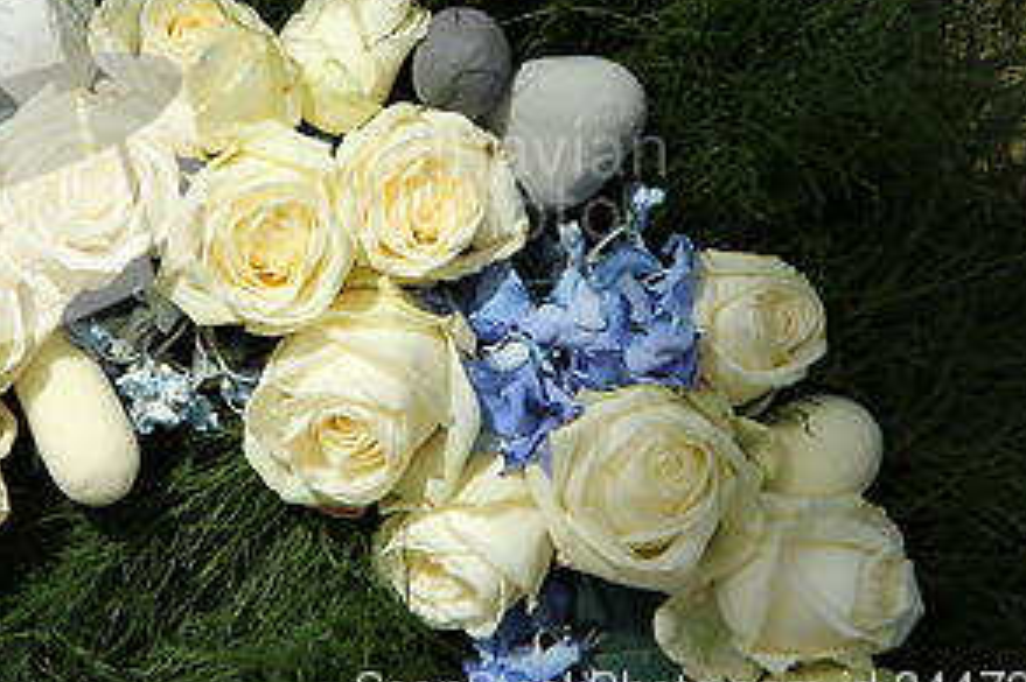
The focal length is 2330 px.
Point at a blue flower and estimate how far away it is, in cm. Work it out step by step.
Pixel: (576, 327)
Edge pixels: (474, 389), (695, 253)
Size in pixels = √((695 - 474)² + (389 - 253)²) = 259 px
Real size ≈ 7.4 cm
Depth = focal length × real size / size in pixels = 2330 × 7.4 / 259 = 66.6 cm
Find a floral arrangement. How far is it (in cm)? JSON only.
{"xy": [138, 323], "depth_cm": 67.6}
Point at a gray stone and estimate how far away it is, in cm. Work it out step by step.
Pixel: (569, 127)
Edge pixels: (523, 194), (618, 64)
Size in pixels = √((618 - 523)² + (194 - 64)²) = 161 px
Real size ≈ 4.6 cm
Depth = focal length × real size / size in pixels = 2330 × 4.6 / 161 = 66.6 cm
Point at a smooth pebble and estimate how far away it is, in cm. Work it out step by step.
Pixel: (78, 424)
Edge pixels: (47, 344), (113, 501)
Size in pixels = √((113 - 47)² + (501 - 344)²) = 170 px
Real size ≈ 4.8 cm
Depth = focal length × real size / size in pixels = 2330 × 4.8 / 170 = 65.8 cm
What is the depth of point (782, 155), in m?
0.685
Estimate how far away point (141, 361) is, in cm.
67.8
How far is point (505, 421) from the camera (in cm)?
66.1
